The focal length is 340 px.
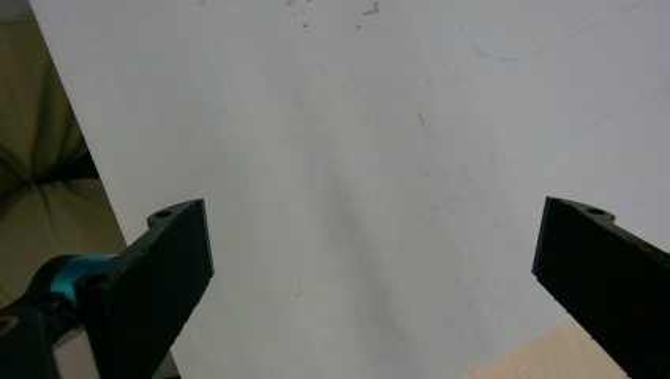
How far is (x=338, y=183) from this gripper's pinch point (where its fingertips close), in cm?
14.7

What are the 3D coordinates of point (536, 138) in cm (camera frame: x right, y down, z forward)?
(15.8, -4.0, 26.7)

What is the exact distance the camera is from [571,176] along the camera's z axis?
265mm

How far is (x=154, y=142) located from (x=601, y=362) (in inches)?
14.61

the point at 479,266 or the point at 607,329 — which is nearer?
the point at 607,329

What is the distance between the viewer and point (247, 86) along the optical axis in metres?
0.264

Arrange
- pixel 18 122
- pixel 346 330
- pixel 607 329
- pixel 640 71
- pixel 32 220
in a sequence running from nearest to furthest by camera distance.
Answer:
pixel 607 329, pixel 346 330, pixel 640 71, pixel 32 220, pixel 18 122

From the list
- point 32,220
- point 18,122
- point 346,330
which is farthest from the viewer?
point 18,122

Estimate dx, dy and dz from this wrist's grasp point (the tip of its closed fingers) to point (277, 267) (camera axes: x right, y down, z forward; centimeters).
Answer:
(-5.1, 5.1, 13.9)

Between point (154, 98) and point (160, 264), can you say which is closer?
point (160, 264)

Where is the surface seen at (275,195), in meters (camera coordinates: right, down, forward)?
(-0.044, 0.005, 0.257)

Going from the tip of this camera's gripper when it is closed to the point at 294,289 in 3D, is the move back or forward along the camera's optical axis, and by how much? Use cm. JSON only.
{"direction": "forward", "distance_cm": 13.8}

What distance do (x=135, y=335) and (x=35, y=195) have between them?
17.87 inches

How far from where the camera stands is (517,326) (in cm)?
25.3

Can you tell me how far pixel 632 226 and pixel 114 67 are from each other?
1.371ft

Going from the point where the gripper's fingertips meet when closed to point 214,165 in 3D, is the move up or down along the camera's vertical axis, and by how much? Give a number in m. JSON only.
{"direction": "up", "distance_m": 0.025}

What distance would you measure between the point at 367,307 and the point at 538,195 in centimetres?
15.6

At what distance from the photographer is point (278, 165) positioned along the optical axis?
0.259 meters

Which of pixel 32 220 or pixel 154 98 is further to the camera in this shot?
pixel 32 220

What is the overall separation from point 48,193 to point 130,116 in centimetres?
23.6

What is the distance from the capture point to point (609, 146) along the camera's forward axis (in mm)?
268

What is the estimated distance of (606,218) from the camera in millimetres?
79

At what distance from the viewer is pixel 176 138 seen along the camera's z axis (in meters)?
0.259

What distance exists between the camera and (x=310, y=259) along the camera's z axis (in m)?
0.253

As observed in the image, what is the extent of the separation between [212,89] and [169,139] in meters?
0.050

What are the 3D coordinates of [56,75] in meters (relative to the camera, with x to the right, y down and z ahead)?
(-0.322, -0.132, 0.394)

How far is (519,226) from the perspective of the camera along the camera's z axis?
0.260 m
